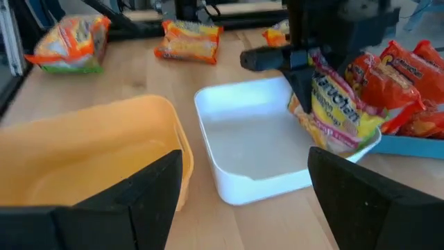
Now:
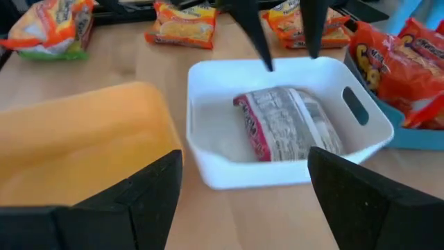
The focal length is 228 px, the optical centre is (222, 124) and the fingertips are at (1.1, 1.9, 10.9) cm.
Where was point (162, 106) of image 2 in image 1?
[173, 117]
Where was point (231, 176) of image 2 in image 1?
[246, 190]
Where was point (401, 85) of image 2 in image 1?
[377, 96]
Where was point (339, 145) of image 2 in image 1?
[334, 151]
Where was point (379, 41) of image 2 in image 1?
[361, 59]
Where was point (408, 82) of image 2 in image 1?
[383, 94]
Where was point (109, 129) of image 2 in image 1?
[125, 137]
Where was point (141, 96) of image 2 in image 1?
[153, 108]
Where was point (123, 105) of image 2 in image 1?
[139, 116]
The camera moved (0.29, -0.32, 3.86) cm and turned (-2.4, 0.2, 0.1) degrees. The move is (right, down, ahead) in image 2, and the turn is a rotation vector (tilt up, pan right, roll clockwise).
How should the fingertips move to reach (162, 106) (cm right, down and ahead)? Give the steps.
Same point in image 1: (173, 117)
Lens distortion: small
Without the rotation = (173, 117) rotated by (2.4, -0.2, -0.1) degrees = (172, 108)
Shift in x = 172 - 162 = 10 px
Pixels from centre = 172 - 222 = -50 px
Depth = (focal length · move right - pixels from centre · move ahead) / shift = (228 · 0.29 - (-50) · 3.86) / 10 = (66.12 - (-193)) / 10 = 259.12 / 10 = 25.9 cm
Right of the camera = (x - centre x) · depth / focal length = (162 - 222) · 25.9 / 228 = -6.8 cm
Down from the camera = (y - centre y) · depth / focal length = (106 - 124) · 25.9 / 228 = -2.0 cm
From the fingertips = (right, down, depth) - fingertips = (-6.8, -2.0, 25.9) - (1.1, 1.9, 10.9) = (-7.9, -3.9, 15.0) cm
Between the fingers? no
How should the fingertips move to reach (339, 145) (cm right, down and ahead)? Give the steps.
Same point in image 1: (334, 151)
Lens distortion: small
Without the rotation = (334, 151) rotated by (2.4, -0.2, -0.1) degrees = (333, 141)
Shift in x = 333 - 339 = -6 px, too small to triangulate
Depth by eye ≈ 26.9 cm
Right of the camera = (x - centre x) · depth / focal length = (339 - 222) · 26.9 / 228 = 13.8 cm
Down from the camera = (y - centre y) · depth / focal length = (145 - 124) · 26.9 / 228 = 2.5 cm
From the fingertips = (right, down, depth) - fingertips = (13.8, 2.5, 26.9) - (1.1, 1.9, 10.9) = (12.7, 0.6, 16.0) cm
Between the fingers? no
